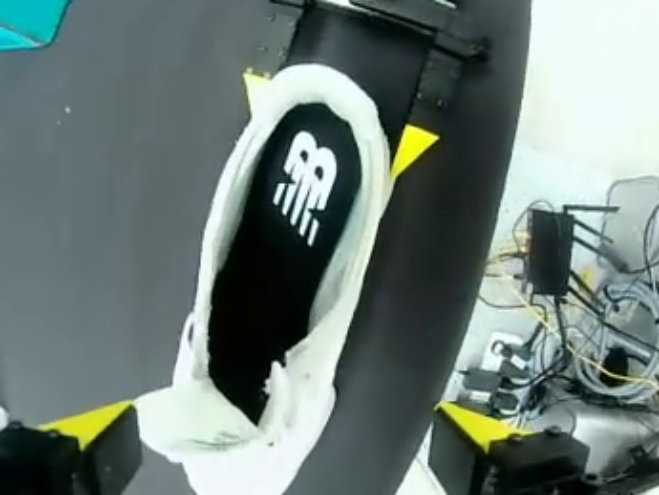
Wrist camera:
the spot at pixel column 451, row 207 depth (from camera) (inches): 10
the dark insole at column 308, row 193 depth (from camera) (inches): 9
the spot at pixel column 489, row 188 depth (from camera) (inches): 10
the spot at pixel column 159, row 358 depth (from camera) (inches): 11
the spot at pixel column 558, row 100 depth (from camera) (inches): 38
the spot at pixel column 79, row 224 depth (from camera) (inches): 11
